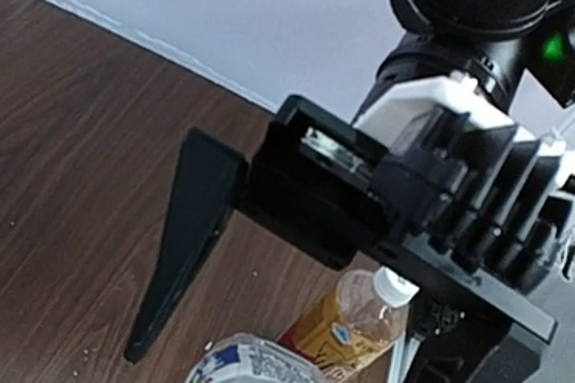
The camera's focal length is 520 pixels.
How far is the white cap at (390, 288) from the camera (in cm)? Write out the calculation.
Real size ≈ 2.7 cm
Opposite edges: (375, 279), (408, 299)
Size in the image = √((408 - 375)² + (299 - 279)²) = 39 px
Depth = focal length · real size / size in the image = 520 · 2.7 / 39 = 36.0 cm
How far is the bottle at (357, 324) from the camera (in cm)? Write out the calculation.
Real size ≈ 6.1 cm
Opposite edges: (327, 294), (384, 351)
Size in the image = √((384 - 327)² + (351 - 294)²) = 81 px
Depth = focal length · real size / size in the image = 520 · 6.1 / 81 = 39.2 cm
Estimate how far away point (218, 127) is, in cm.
66.1
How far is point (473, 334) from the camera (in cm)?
16.5
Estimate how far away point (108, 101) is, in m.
0.619
